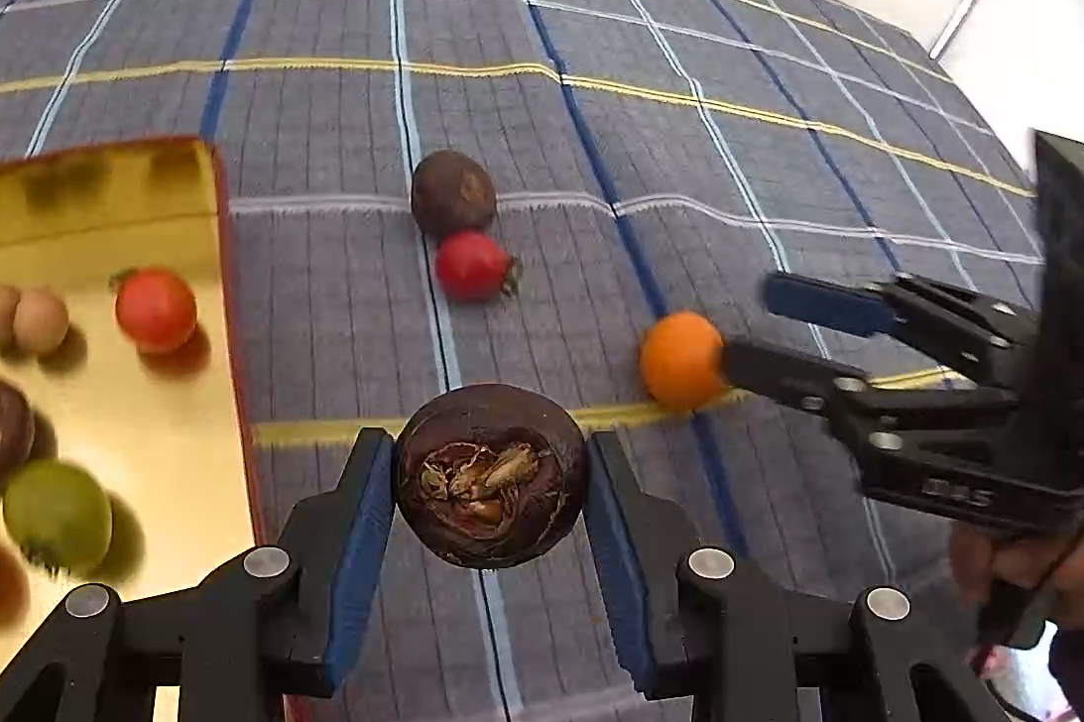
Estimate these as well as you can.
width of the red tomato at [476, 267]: 3.1 centimetres
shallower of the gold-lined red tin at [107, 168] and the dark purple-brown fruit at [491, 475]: the dark purple-brown fruit
